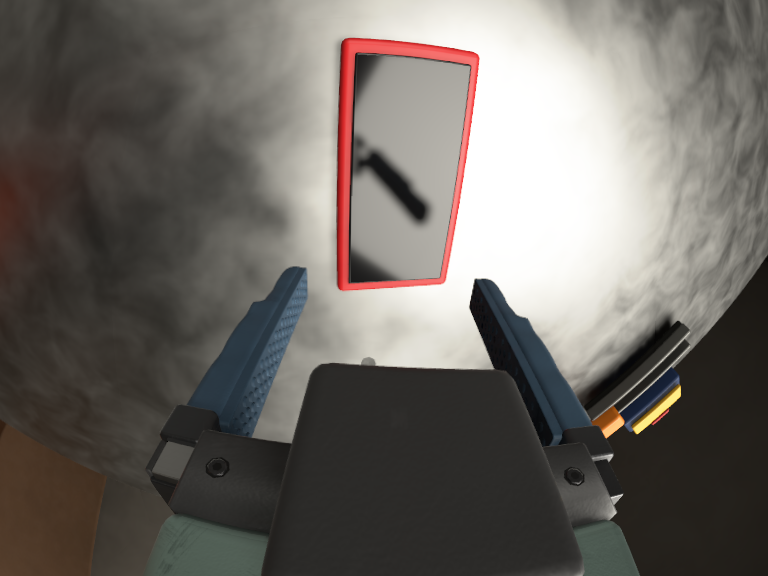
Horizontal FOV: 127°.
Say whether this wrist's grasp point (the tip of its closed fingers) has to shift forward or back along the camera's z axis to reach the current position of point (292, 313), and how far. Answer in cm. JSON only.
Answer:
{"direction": "back", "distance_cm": 2.9}

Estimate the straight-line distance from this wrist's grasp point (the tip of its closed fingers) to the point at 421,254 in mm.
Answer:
49

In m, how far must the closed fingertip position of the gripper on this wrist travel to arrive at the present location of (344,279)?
0.050

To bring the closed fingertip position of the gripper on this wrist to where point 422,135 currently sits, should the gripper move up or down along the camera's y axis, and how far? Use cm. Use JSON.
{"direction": "up", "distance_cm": 7.9}

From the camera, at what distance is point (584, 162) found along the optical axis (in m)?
0.204

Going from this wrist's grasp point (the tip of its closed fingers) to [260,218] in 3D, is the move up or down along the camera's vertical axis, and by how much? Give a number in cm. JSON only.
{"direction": "up", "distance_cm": 3.9}

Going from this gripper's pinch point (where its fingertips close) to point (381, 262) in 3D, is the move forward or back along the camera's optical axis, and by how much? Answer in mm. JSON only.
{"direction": "forward", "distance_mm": 38}

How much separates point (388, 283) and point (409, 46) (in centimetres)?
14.0

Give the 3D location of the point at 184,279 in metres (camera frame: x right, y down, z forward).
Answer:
(-0.127, -0.005, 0.195)

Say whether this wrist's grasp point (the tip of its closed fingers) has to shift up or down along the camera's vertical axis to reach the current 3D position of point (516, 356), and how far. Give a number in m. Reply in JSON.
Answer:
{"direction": "down", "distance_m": 0.023}

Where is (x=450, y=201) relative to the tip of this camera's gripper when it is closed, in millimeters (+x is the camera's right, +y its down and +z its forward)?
(35, -50, 23)

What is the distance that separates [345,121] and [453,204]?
79 millimetres

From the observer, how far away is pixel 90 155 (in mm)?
136

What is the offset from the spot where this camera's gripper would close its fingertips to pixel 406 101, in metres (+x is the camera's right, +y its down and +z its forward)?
(0.008, -0.093, -0.014)

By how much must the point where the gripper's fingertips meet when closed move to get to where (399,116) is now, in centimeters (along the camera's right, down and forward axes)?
(0.5, -8.6, -1.0)

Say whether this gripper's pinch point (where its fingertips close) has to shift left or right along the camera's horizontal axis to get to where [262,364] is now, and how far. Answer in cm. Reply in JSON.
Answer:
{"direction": "left", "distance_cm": 4.0}

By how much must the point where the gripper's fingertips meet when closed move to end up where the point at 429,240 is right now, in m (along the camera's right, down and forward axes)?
(0.024, -0.028, 0.036)

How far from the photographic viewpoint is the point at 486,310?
0.143 meters

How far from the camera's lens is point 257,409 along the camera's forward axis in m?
0.096

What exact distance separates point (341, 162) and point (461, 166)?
67 mm
